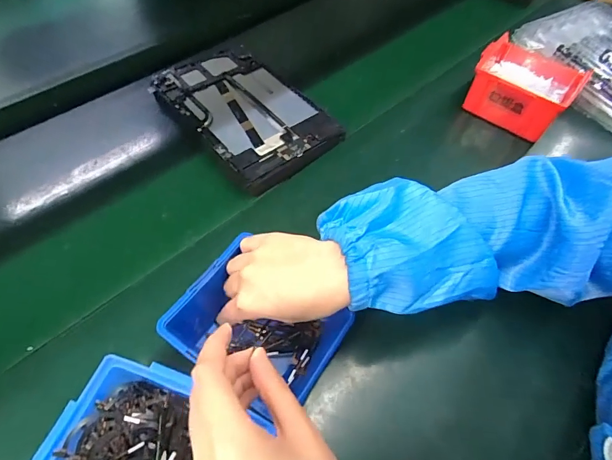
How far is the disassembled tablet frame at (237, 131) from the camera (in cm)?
51.6
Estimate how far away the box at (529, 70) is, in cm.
54.4
